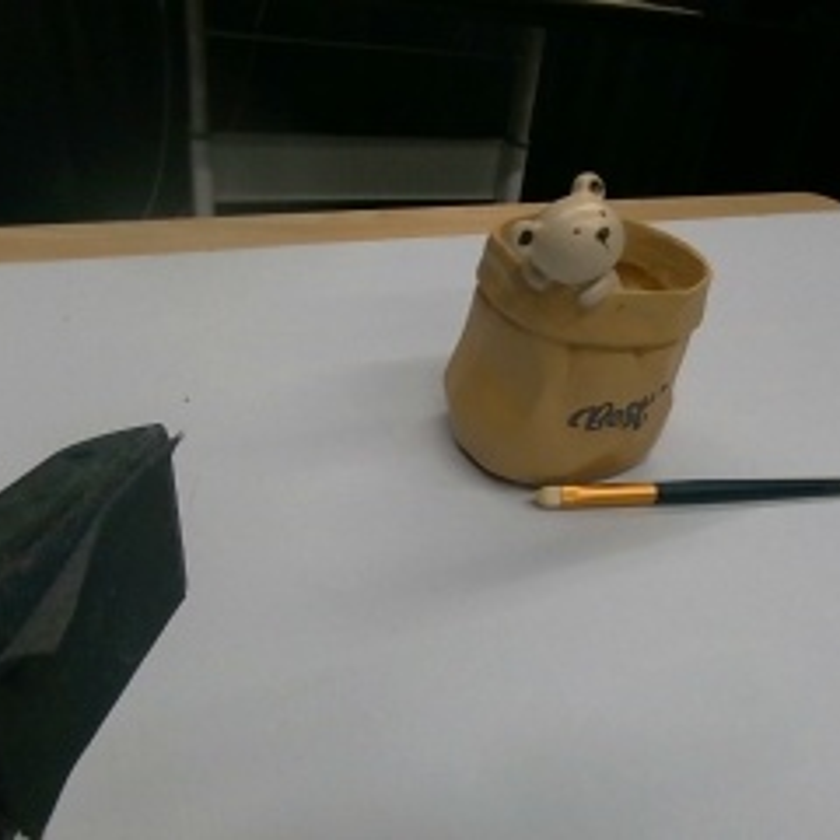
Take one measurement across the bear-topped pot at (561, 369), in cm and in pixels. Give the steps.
Actual size: about 7.4 cm
Opposite edges: (469, 318), (673, 383)
Size in pixels = sqrt((673 - 469)^2 + (383 - 318)^2) = 214 px
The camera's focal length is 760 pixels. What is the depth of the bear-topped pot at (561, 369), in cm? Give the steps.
Distance = focal length * actual size / size in pixels = 760 * 7.4 / 214 = 26.3 cm
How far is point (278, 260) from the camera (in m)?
0.398
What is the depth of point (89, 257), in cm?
40.0
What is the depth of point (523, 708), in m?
0.194
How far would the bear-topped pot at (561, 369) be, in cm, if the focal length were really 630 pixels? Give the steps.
Distance = focal length * actual size / size in pixels = 630 * 7.4 / 214 = 21.8 cm
